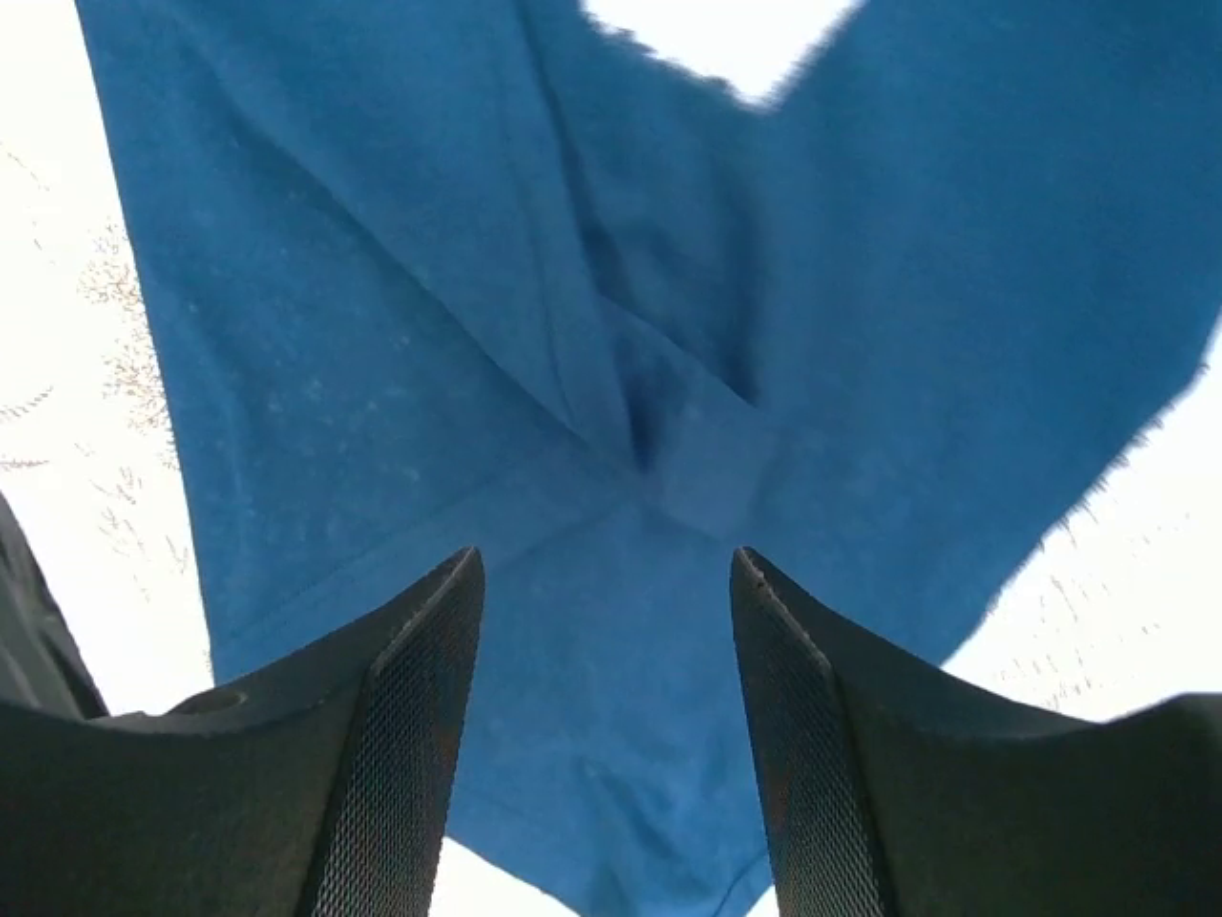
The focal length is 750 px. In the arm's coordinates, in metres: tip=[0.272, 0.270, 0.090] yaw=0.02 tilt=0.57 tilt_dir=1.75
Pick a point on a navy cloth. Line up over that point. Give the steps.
Navy cloth: at (493, 287)
Where the gripper would land: (634, 456)
Offset right in the picture ≈ -0.039 m
Offset up in the picture ≈ 0.048 m
Picture right, in the arm's axes = (cos(yaw), sin(yaw)) = (cos(0.02), sin(0.02)) = (1.000, 0.020)
Picture up, in the arm's axes = (-sin(yaw), cos(yaw)) = (-0.020, 1.000)
Move = offset right × picture right + offset up × picture up = -0.039 × (1.000, 0.020) + 0.048 × (-0.020, 1.000) = (-0.040, 0.047) m
Goal = tip + move = (0.272, 0.270) + (-0.040, 0.047) = (0.232, 0.317) m
Distance to move = √((-0.040)² + 0.047²) = 0.062 m
Lined up before moving (within 0.02 m)? 0.062 ≥ 0.02, so no
